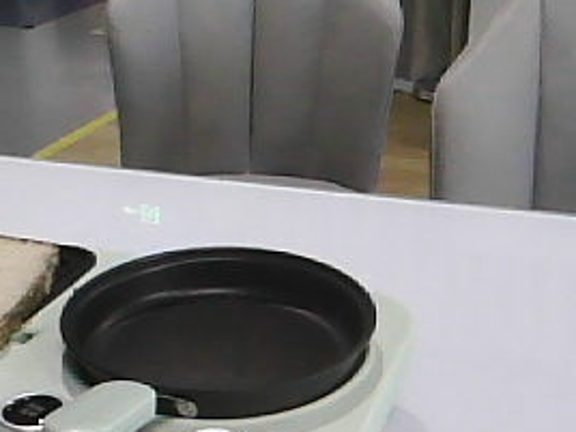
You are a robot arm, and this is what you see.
Input: What distance separates the spot at (458, 179) from the camera?
(1) 80.4 inches (2) 50.6 inches
Output: 2
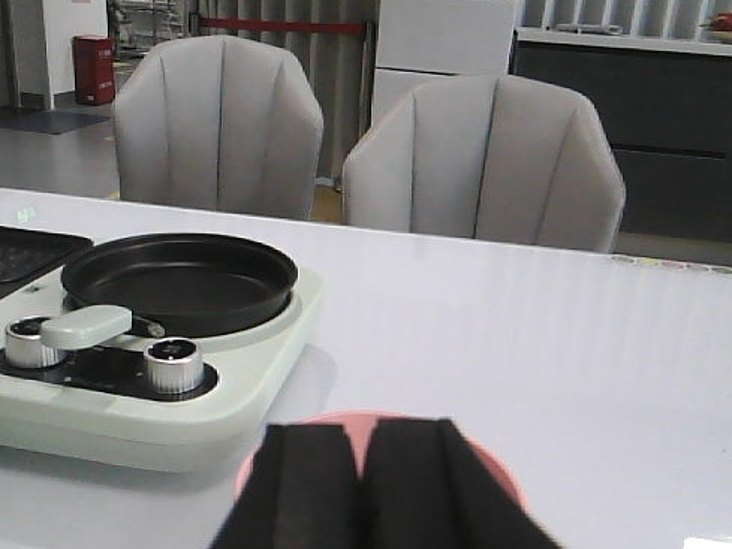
Input: What distance separates the spot at (18, 268) from the camera?
(1) 42.3 inches (2) 153.0 inches (3) 22.2 inches (4) 80.4 inches
Output: 3
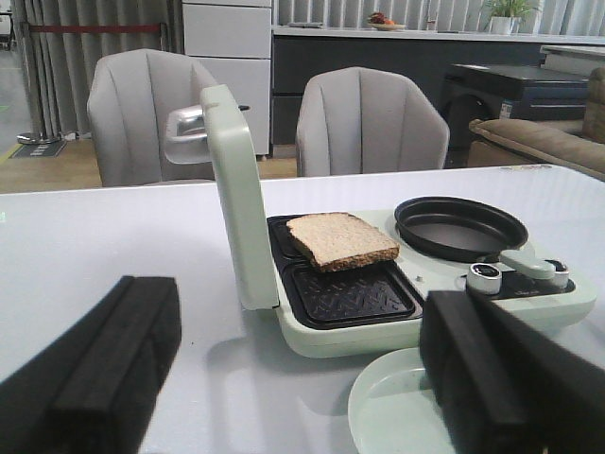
Input: What distance separates the spot at (62, 314) from the camera?
(1) 10.0 inches (2) 20.5 inches
Output: 2
